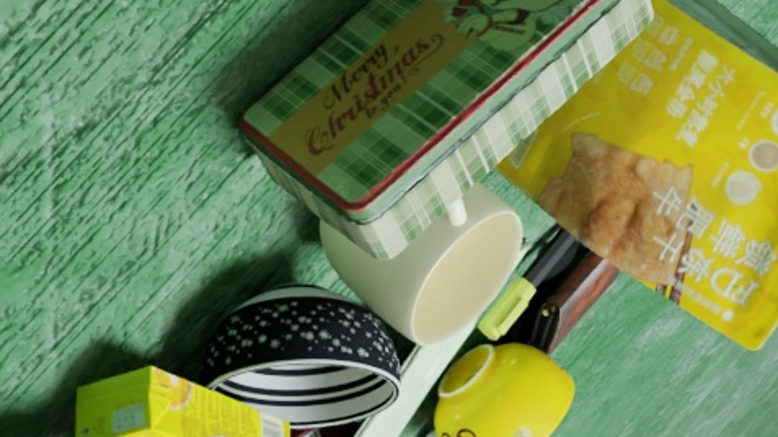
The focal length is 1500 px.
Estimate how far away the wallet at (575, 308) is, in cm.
122.7
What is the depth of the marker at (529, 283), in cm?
115.1
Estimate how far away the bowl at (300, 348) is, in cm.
90.6
